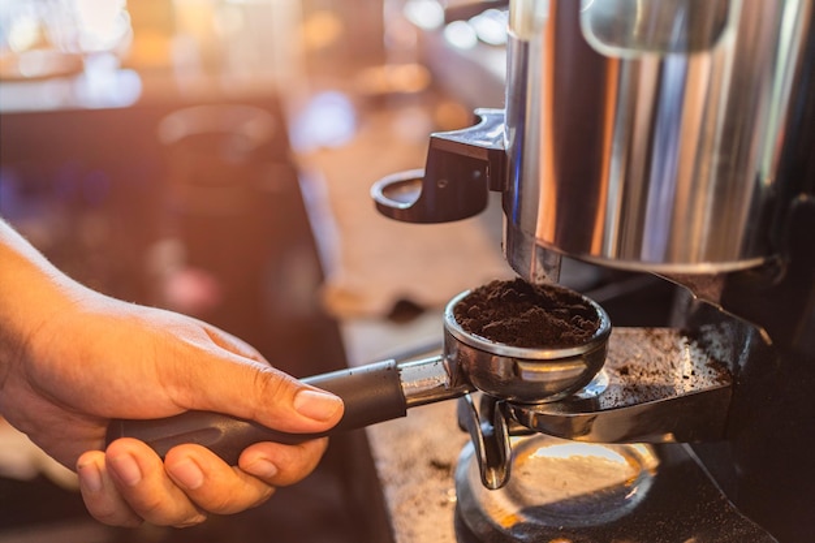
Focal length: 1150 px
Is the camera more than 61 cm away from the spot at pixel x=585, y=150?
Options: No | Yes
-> No
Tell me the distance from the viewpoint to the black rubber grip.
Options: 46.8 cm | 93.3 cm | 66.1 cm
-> 46.8 cm
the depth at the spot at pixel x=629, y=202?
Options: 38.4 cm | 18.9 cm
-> 38.4 cm
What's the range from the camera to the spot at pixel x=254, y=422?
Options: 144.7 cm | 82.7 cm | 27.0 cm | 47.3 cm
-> 47.3 cm
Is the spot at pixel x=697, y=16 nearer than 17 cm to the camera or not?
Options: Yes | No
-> No
